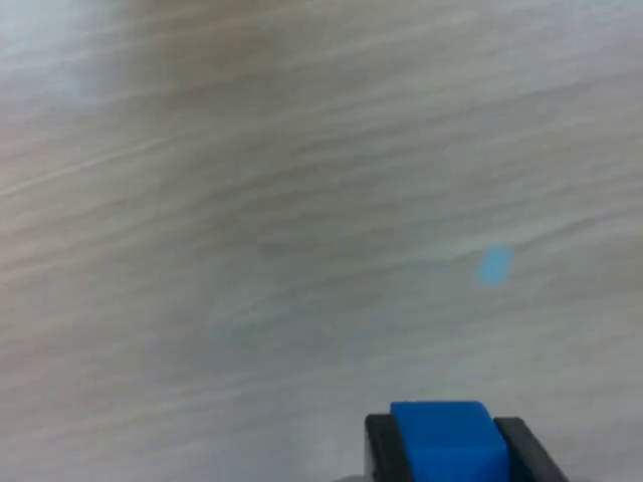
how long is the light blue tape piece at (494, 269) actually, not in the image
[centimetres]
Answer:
1.6
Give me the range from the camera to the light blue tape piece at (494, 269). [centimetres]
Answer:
24.3
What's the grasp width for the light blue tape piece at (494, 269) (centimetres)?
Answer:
1.1
